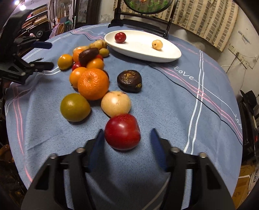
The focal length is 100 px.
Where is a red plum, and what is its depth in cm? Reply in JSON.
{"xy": [122, 131], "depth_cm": 9.5}
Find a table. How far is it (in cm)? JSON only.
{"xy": [162, 113], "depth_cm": 15.1}
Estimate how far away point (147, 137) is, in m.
0.126
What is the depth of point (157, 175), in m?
0.095
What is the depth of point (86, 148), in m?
0.079
